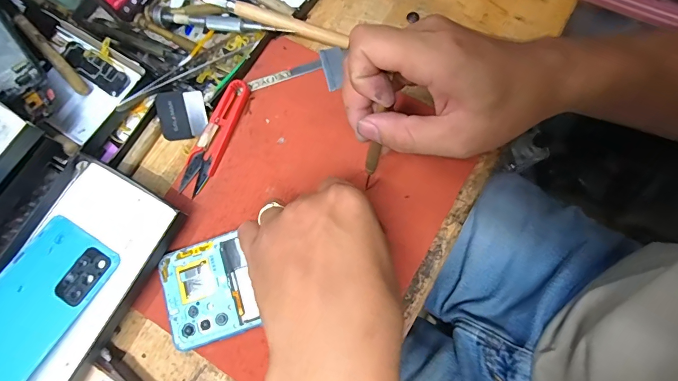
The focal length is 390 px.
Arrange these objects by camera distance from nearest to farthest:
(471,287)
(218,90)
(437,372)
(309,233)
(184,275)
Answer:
(309,233) → (184,275) → (218,90) → (437,372) → (471,287)

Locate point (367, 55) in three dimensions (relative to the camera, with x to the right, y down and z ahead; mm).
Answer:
(15, -71, 203)

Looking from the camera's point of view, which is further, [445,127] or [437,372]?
[437,372]

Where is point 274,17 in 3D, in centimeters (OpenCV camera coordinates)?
(-5.4, -14.3, 31.8)

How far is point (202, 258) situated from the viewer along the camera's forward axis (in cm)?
28.8

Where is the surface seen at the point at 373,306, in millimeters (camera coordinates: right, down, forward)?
(16, 53, 175)

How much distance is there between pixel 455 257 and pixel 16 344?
1.381 feet

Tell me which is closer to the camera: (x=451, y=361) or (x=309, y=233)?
(x=309, y=233)

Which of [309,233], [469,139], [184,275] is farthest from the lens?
[184,275]

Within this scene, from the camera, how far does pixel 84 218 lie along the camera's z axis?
29.6cm

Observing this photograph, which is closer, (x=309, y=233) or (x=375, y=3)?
(x=309, y=233)

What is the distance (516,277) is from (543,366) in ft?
0.362

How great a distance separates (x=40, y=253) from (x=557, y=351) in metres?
0.427

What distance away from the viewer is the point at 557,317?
361mm

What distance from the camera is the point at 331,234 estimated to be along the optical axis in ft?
0.636

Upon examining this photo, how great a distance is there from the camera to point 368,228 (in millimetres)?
198

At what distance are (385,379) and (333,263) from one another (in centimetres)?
5.5

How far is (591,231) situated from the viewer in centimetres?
43.2

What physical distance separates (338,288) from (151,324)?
191mm

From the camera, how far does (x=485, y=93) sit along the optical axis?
0.210 meters

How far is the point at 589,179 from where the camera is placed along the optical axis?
0.774 metres

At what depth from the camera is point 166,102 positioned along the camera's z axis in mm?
315

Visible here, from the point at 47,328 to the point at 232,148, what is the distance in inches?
7.15
